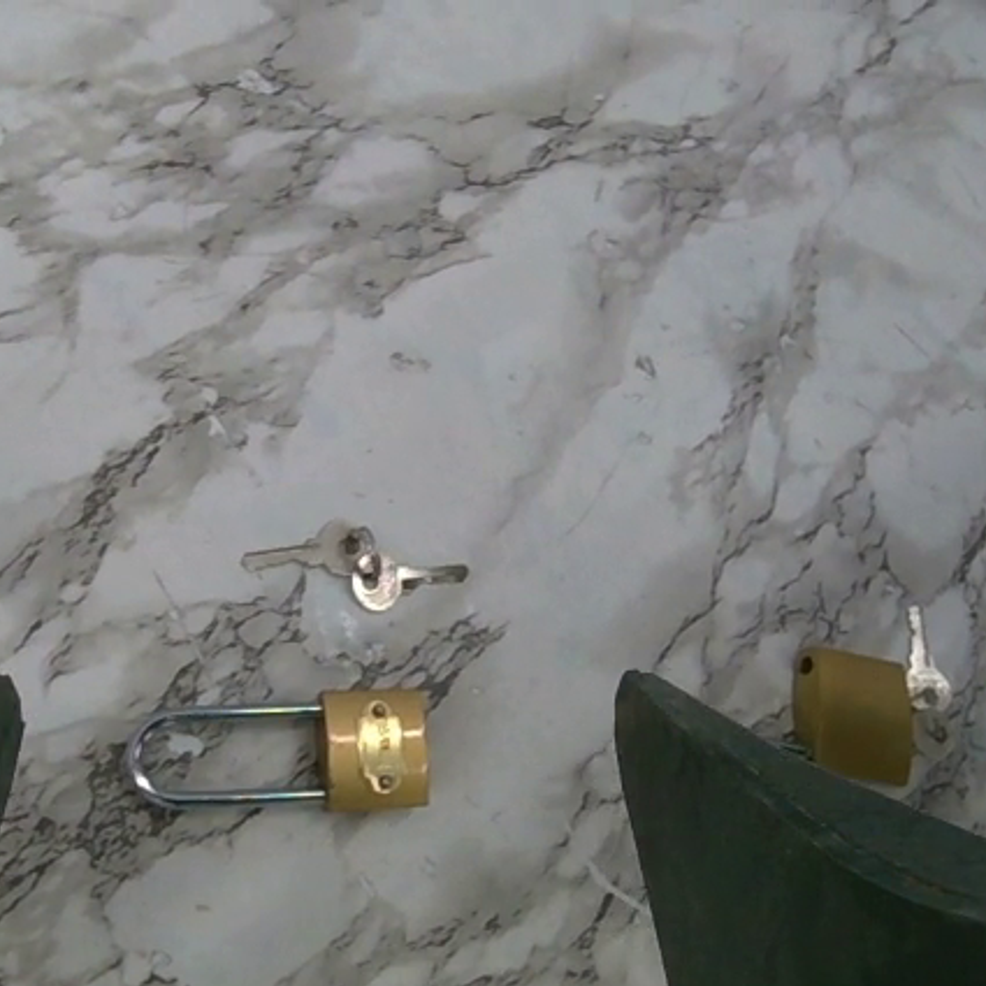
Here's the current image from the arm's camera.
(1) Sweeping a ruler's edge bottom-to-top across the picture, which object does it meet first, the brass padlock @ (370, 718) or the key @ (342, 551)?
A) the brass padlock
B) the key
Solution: A
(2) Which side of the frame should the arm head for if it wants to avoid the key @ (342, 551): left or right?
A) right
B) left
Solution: A
